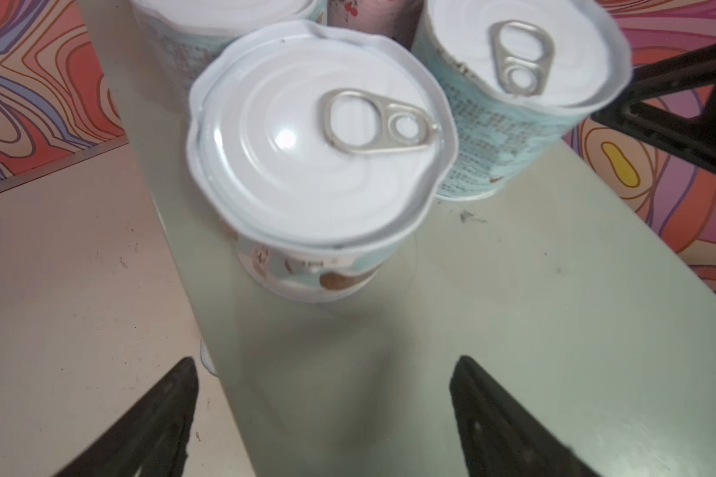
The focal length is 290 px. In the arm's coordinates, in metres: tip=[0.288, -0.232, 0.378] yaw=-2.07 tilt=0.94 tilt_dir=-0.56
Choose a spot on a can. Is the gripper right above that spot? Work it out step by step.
Can: at (321, 143)
Where the gripper would land: (315, 378)
Error right in the picture: about -0.003 m
Error up in the picture: about 0.055 m
Picture right, in the arm's axes = (cos(yaw), sin(yaw)) = (cos(-2.07), sin(-2.07)) = (-0.479, -0.878)
Picture up, in the arm's axes = (-sin(yaw), cos(yaw)) = (0.878, -0.479)
Move = error right * picture right + error up * picture up = -0.003 * (-0.479, -0.878) + 0.055 * (0.878, -0.479) = (0.050, -0.024) m
Target = tip + move = (0.288, -0.232) + (0.050, -0.024) = (0.338, -0.256) m
Length of the move = sqrt(0.050^2 + (-0.024)^2) = 0.055 m
Lined up (within 0.02 m)? 0.055 >= 0.02, so no
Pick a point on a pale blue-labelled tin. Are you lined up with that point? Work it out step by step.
Pale blue-labelled tin: at (508, 128)
Where the gripper would land: (315, 378)
Error right in the picture: about 0.063 m
Error up in the picture: about 0.072 m
Picture right, in the arm's axes = (cos(yaw), sin(yaw)) = (cos(-2.07), sin(-2.07)) = (-0.479, -0.878)
Picture up, in the arm's axes = (-sin(yaw), cos(yaw)) = (0.878, -0.479)
Move = error right * picture right + error up * picture up = 0.063 * (-0.479, -0.878) + 0.072 * (0.878, -0.479) = (0.033, -0.090) m
Target = tip + move = (0.288, -0.232) + (0.033, -0.090) = (0.321, -0.322) m
Length of the move = sqrt(0.033^2 + (-0.090)^2) = 0.096 m
Lined up (within 0.02 m)? 0.096 >= 0.02, so no
